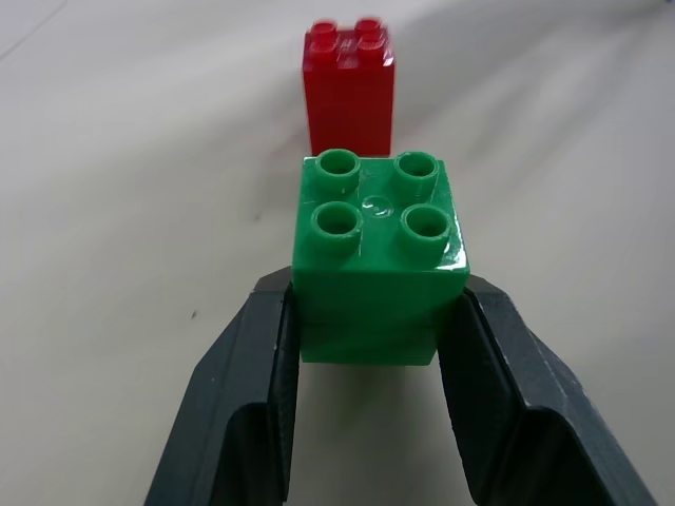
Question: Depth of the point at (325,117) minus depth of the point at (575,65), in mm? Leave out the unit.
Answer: -53

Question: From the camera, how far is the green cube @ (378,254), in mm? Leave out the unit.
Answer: 78

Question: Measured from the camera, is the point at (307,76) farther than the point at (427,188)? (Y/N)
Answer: Y.

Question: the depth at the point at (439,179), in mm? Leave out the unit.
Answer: 93

